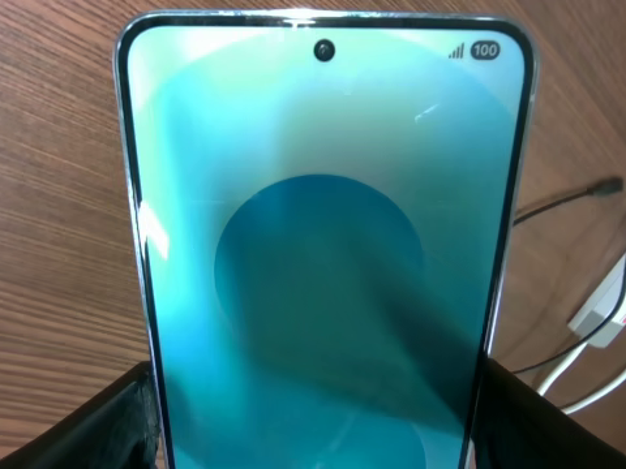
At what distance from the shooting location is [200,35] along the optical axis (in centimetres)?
6.9

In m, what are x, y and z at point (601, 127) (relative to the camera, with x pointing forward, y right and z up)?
(0.322, 0.223, 0.083)

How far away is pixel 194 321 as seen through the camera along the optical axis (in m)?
0.085

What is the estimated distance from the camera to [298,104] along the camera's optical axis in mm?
72

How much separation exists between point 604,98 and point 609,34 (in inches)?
1.79

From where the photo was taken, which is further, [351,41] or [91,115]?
[91,115]

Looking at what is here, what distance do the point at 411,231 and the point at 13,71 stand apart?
0.636ft

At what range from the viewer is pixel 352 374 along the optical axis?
0.089m

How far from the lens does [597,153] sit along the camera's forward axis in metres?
0.333

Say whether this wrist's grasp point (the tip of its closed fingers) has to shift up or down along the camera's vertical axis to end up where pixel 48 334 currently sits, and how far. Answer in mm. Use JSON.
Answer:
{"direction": "down", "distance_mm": 23}

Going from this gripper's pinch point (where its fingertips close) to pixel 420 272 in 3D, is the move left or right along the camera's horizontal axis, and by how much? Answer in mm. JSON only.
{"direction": "right", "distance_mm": 21}

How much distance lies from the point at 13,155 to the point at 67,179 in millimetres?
24

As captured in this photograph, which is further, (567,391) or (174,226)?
(567,391)

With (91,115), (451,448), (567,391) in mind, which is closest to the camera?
(451,448)

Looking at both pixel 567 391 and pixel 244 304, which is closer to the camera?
pixel 244 304

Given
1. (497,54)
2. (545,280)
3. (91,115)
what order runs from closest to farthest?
(497,54) < (91,115) < (545,280)

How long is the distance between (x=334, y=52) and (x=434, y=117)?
0.066ft

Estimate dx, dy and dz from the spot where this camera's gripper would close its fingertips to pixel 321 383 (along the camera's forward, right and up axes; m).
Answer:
(-0.005, 0.002, 0.002)

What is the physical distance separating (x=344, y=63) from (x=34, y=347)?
25.8 cm

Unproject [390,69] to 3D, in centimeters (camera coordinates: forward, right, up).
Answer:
(6.9, 1.3, 2.7)

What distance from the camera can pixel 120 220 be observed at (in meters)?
0.228

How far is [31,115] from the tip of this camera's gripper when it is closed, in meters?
0.183

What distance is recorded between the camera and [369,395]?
0.091 meters

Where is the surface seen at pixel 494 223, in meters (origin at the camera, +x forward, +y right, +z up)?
(0.078, 0.034, 0.002)

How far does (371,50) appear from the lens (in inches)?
2.69

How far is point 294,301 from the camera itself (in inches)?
3.29

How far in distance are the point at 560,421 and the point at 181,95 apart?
8.0 cm
